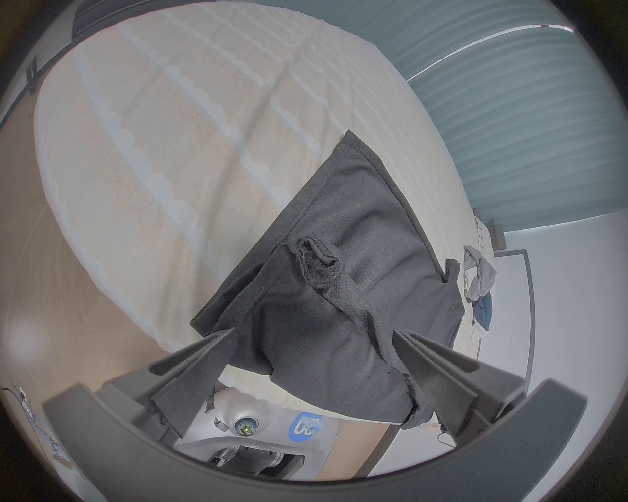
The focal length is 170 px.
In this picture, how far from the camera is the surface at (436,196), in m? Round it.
0.40 meters

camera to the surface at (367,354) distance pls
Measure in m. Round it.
0.17 meters

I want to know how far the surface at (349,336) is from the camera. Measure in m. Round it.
0.16 meters

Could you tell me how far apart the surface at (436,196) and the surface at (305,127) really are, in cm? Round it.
43 centimeters

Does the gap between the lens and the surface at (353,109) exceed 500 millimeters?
no

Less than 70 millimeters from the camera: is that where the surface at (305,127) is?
no

